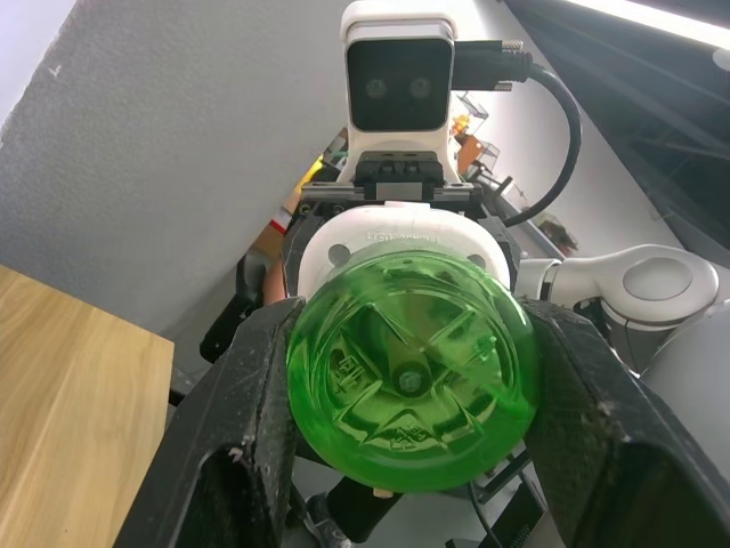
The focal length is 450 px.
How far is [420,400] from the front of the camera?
0.274 feet

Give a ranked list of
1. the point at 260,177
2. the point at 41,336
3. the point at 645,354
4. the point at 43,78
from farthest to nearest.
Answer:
the point at 260,177 → the point at 43,78 → the point at 41,336 → the point at 645,354

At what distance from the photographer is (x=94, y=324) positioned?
507mm

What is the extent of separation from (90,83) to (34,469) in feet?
1.674

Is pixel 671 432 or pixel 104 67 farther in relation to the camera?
pixel 104 67

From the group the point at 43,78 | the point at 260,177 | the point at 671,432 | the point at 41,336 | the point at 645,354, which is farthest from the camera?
the point at 260,177

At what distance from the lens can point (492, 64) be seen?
185 millimetres

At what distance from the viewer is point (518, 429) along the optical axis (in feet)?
0.261

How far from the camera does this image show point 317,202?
183mm

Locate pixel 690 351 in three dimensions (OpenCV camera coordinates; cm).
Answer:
(18.0, 4.4, 24.6)

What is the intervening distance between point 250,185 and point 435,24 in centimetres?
69.4

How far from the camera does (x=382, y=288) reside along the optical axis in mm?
81

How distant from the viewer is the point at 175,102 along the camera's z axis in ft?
2.181

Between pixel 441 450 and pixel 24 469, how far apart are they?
37.9 cm

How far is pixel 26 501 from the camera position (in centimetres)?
31.2

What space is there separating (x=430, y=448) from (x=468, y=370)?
0.016 meters

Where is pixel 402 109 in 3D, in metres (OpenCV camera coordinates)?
(0.015, -0.063, 0.174)

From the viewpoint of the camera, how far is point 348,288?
3.22 inches

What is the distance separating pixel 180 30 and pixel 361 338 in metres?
0.678

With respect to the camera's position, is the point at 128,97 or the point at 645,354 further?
the point at 128,97

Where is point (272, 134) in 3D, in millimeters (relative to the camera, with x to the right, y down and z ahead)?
(-156, -232, 764)

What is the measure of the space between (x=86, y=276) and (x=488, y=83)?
2.598 feet
